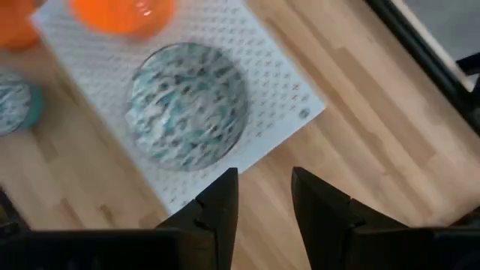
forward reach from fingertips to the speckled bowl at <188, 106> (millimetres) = 178
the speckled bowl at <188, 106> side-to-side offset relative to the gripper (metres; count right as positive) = -0.077
